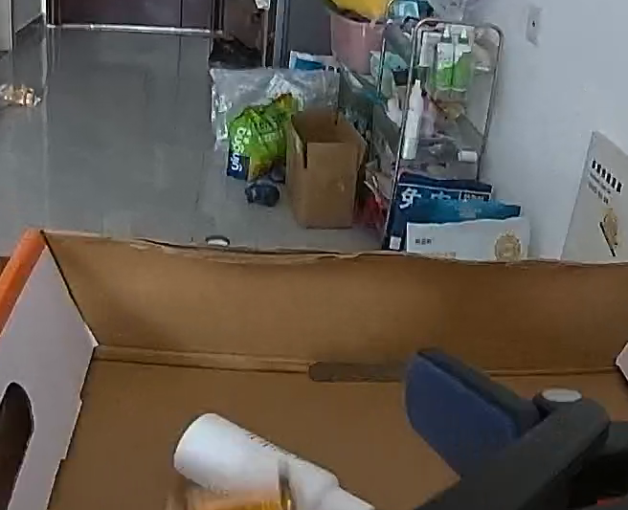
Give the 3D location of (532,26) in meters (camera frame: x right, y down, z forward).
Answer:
(0.554, -0.539, 1.643)

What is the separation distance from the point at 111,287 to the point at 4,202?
2025mm

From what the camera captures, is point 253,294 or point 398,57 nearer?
point 253,294

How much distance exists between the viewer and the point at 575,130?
144.2 cm

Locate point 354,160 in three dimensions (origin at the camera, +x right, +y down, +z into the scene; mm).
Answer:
(121, -273, 2084)

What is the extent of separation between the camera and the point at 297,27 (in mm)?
2754

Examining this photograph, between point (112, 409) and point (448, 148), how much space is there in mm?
1736

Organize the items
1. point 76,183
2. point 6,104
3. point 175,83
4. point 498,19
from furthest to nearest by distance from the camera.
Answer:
point 175,83 > point 6,104 > point 76,183 > point 498,19

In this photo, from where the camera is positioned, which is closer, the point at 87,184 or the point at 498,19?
the point at 498,19

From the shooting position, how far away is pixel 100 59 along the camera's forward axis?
11.963ft

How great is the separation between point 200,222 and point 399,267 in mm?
1875

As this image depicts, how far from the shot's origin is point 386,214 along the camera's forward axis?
6.399 feet

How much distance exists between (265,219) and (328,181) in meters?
0.250

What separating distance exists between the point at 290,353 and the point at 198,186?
2.103m

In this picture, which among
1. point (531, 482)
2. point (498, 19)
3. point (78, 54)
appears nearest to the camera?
point (531, 482)

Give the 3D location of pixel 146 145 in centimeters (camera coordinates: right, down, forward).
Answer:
(-63.5, -41.6, 266.5)

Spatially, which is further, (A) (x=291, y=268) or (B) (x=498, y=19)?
(B) (x=498, y=19)

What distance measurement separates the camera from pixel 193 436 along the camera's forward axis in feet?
0.879

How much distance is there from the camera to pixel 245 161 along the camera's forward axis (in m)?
2.386

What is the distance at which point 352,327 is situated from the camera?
34.5 centimetres

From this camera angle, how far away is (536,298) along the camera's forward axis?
34.9 centimetres

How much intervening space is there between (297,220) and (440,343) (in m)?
1.876

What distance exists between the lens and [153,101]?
123.46 inches
